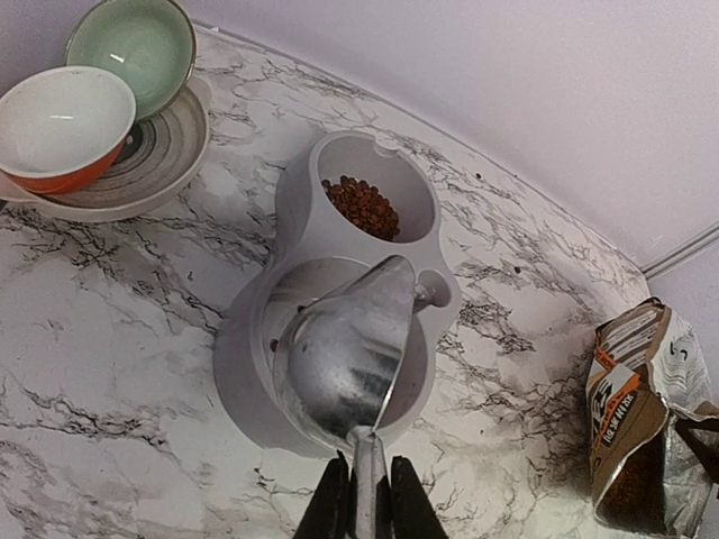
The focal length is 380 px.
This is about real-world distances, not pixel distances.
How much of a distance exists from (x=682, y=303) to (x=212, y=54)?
3.594 feet

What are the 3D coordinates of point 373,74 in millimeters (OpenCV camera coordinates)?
(10, -300, 507)

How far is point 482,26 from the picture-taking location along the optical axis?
42.9 cm

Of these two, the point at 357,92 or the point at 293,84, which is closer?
the point at 293,84

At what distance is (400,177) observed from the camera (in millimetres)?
382

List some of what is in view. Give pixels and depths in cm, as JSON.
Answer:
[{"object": "metal scoop", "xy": [338, 354], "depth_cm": 11.6}, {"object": "green bowl", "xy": [133, 46], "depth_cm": 25.3}, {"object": "striped plate", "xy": [158, 157], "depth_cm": 27.4}, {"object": "orange-and-white bowl", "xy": [62, 125], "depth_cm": 21.3}]

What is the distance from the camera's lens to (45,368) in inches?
7.05

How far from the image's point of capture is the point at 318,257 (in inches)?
10.34

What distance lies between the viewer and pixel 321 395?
0.11m

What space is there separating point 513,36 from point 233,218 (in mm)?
452

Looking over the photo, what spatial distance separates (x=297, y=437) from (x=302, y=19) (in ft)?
1.67

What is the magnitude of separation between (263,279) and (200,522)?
0.544 ft

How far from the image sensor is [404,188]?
382 millimetres

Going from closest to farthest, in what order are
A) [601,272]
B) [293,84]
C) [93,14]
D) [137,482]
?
[137,482] → [93,14] → [293,84] → [601,272]

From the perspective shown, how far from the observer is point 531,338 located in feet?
1.39

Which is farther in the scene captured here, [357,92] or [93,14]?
[357,92]

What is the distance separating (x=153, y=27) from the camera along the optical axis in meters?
0.25

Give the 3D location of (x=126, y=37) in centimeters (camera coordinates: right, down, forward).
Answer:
(-21.5, -21.4, 24.5)
